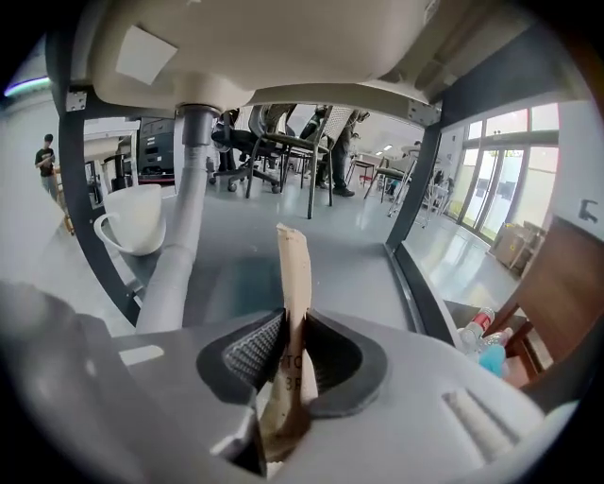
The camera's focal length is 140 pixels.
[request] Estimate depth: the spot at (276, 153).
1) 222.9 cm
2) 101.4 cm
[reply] 2
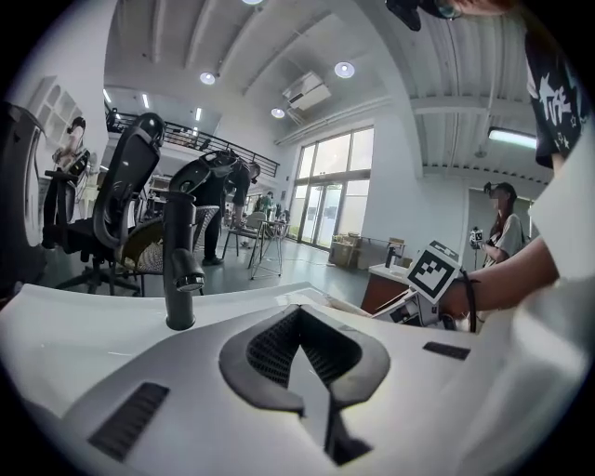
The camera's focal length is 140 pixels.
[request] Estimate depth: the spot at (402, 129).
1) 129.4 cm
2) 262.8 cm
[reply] 2
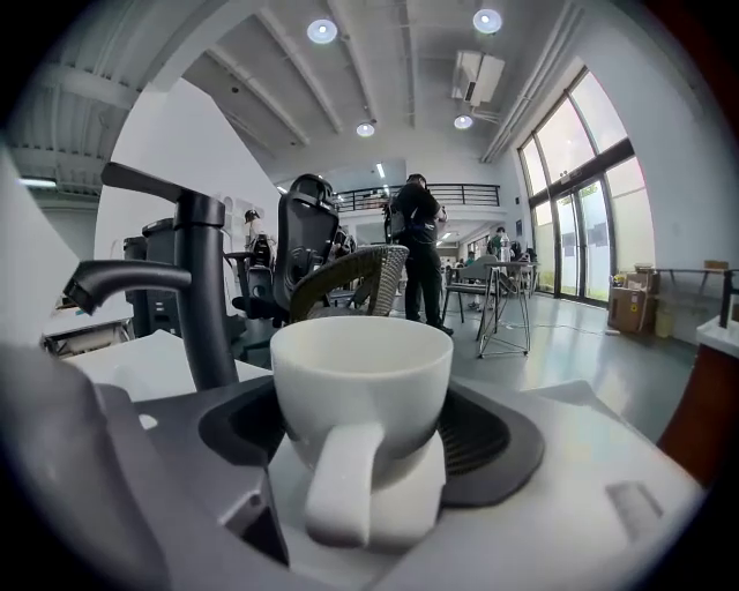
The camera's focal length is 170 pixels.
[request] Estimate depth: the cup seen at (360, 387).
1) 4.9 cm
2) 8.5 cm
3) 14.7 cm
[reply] 1
